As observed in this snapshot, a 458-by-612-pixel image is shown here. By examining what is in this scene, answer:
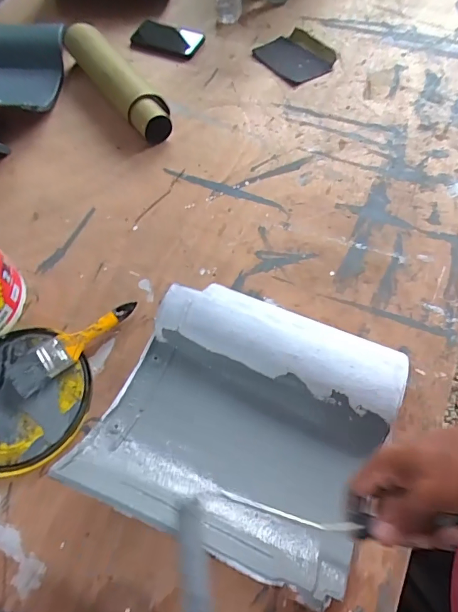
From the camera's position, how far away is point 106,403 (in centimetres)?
53.7

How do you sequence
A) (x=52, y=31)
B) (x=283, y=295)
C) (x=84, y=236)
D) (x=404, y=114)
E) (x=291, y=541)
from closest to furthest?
(x=291, y=541) < (x=283, y=295) < (x=84, y=236) < (x=404, y=114) < (x=52, y=31)

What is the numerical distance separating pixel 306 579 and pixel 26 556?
1.041ft

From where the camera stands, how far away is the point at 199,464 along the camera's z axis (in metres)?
0.486

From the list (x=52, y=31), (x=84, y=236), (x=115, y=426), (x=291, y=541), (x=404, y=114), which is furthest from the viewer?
(x=52, y=31)

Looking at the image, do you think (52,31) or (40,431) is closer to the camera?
(40,431)

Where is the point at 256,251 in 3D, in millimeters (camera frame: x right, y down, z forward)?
(44, -87, 640)

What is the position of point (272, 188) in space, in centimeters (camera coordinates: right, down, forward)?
(7.6, -20.5, 70.1)

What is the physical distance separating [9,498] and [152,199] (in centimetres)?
48.4

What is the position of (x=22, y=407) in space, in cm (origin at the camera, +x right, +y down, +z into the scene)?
(-27.3, 13.4, 53.1)

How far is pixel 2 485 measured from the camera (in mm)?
498

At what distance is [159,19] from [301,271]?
83.6 centimetres

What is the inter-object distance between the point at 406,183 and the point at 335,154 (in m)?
0.135

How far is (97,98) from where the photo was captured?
798 millimetres

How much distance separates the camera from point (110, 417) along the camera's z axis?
0.498 metres

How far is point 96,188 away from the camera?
72.0 cm

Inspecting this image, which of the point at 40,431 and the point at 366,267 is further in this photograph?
the point at 366,267

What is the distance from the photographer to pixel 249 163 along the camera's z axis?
2.413 ft

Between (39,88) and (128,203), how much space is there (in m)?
0.373

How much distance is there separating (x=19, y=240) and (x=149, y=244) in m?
0.218

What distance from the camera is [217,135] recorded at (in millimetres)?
777

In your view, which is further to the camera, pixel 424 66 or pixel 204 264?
pixel 424 66

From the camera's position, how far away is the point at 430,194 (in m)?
0.677
